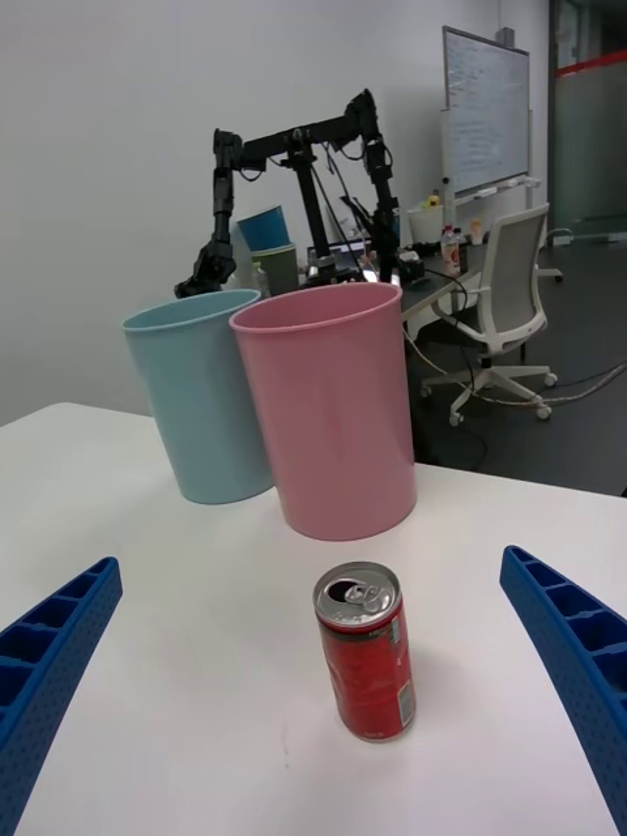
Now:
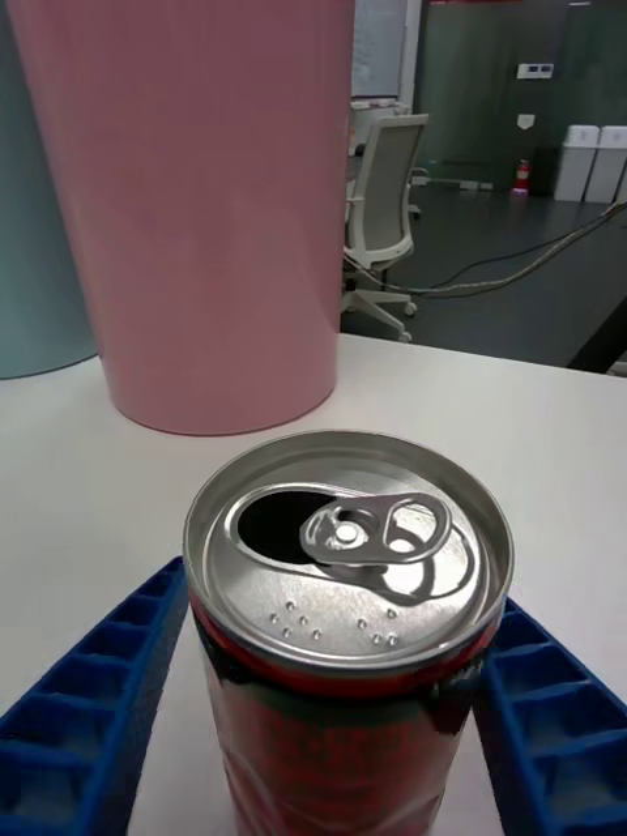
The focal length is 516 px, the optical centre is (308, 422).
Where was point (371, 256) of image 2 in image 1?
[502, 338]
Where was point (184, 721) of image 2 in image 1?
[320, 673]
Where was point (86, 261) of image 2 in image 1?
[273, 452]
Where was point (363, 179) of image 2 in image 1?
[488, 271]
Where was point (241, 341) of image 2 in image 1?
[351, 491]
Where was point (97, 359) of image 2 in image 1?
[274, 488]
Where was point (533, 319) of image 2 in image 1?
out of view
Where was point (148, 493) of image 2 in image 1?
[305, 572]
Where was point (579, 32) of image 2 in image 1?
out of view
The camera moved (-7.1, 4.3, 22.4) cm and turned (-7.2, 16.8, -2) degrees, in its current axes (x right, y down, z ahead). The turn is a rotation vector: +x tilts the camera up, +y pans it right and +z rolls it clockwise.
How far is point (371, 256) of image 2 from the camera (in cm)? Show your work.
Match in image 1: (502, 338)
Lens distortion: small
Without the rotation = (502, 338) rotated by (7.2, -16.8, 2) degrees = (349, 281)
Shift in y = 281 − 256 = 25 px
Pixels from centre = 281 − 422 = -141 px
Depth = (focal length × move down − pixels from centre × move ahead) ÷ shift = (516 × 4.3 − (-141) × 22.4) ÷ 25 = (2218.8 − (-3158.4)) ÷ 25 = 5377.2 ÷ 25 = 215.1 cm
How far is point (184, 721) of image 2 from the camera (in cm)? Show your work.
Match in image 1: (320, 673)
Lens distortion: small
Without the rotation = (320, 673) rotated by (7.2, -16.8, 2) degrees = (161, 602)
Shift in y = 602 − 721 = -119 px
Pixels from centre = 602 − 422 = 180 px
Depth = (focal length × move down − pixels from centre × move ahead) ÷ shift = (516 × 4.3 − 180 × 22.4) ÷ (-119) = (2218.8 − 4032) ÷ (-119) = -1813.2 ÷ (-119) = 15.2 cm
